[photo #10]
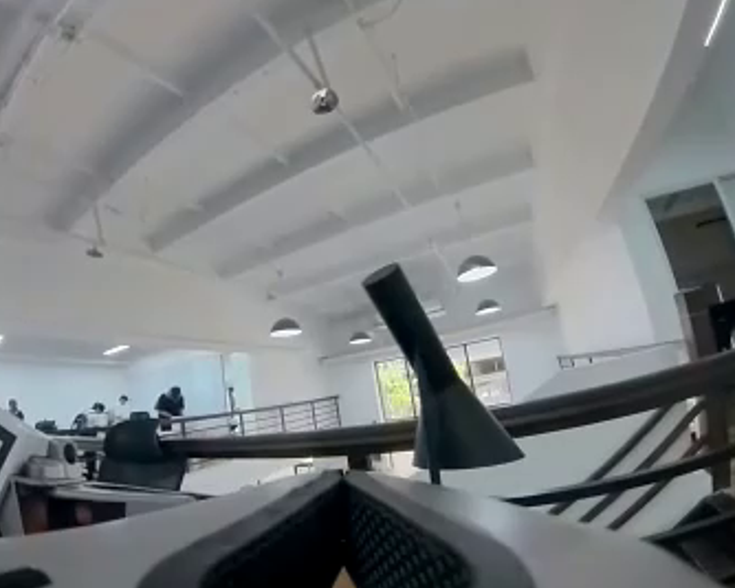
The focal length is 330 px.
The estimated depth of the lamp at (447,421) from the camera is 0.36 m.
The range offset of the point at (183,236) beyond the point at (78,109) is 2.38 m.
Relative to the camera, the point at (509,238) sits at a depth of 6.34 m.
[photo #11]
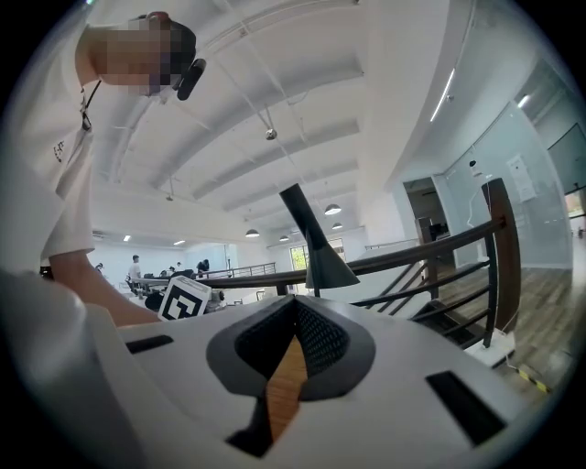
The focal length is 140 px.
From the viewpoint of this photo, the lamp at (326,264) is 0.30 m away.
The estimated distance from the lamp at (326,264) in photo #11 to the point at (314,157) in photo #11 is 4.31 m.
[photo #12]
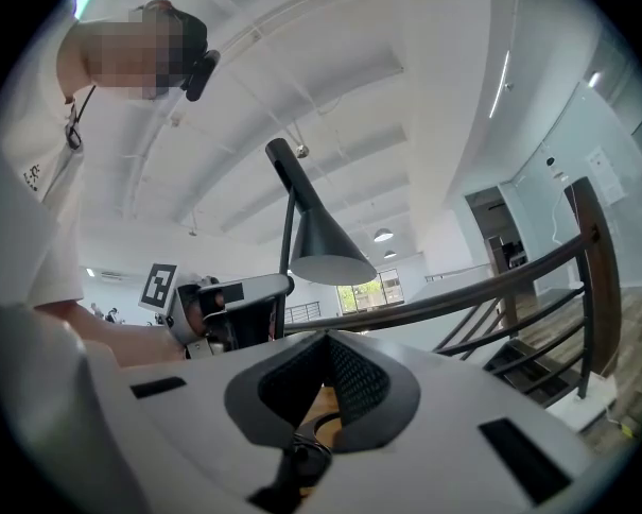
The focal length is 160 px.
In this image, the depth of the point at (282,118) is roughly 2.02 m.
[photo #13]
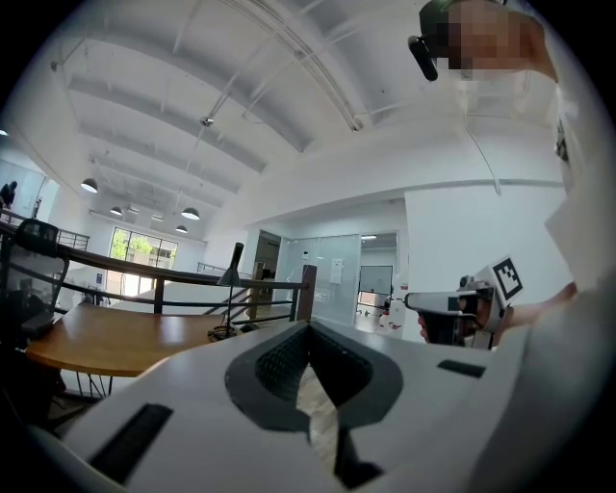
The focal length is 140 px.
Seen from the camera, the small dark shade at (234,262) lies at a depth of 0.73 m.
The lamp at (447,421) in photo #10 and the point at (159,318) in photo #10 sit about 6.19 m from each other.
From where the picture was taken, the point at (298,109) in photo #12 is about 1.93 m away.
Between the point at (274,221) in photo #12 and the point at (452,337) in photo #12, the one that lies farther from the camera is the point at (274,221) in photo #12.
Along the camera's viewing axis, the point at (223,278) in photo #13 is 0.72 m out.
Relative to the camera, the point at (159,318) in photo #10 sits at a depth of 5.25 m.
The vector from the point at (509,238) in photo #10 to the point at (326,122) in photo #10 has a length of 4.35 m.
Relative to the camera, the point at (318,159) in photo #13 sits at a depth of 2.42 m.
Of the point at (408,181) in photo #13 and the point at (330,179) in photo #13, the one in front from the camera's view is the point at (408,181) in photo #13.
